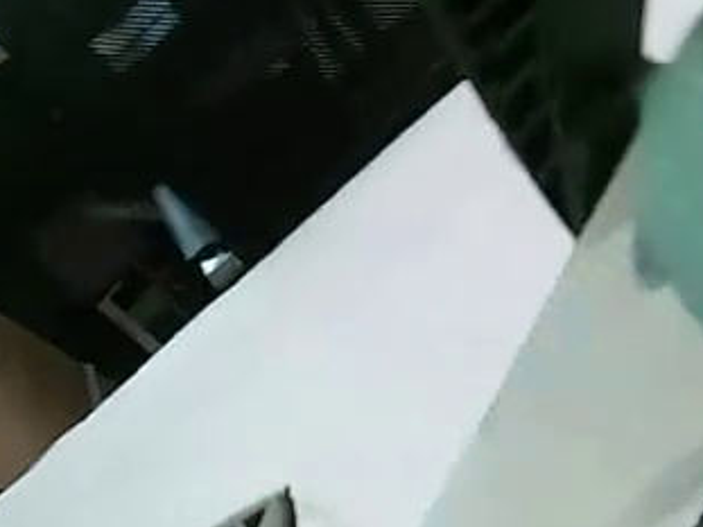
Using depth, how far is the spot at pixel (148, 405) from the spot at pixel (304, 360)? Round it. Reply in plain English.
The actual distance between the spot at pixel (148, 405) and the spot at pixel (304, 360) is close to 0.12 m.
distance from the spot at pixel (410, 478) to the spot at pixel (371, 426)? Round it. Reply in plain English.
The spot at pixel (371, 426) lies at a distance from the spot at pixel (410, 478) of about 0.04 m.
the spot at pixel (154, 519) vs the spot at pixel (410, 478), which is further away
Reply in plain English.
Checking the spot at pixel (154, 519) against the spot at pixel (410, 478), the farther from the camera turns out to be the spot at pixel (154, 519).
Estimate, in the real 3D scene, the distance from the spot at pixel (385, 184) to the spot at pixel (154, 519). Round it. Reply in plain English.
From the spot at pixel (385, 184) to the spot at pixel (154, 519) it is 0.19 m.
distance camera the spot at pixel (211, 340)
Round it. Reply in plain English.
The z-distance from the camera to the spot at pixel (211, 340) is 0.53 m.
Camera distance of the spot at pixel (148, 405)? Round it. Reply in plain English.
The z-distance from the camera to the spot at pixel (148, 405) is 0.53 m.
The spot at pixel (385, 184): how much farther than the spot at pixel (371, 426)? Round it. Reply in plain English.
The depth gap between the spot at pixel (371, 426) and the farther spot at pixel (385, 184) is 0.10 m.
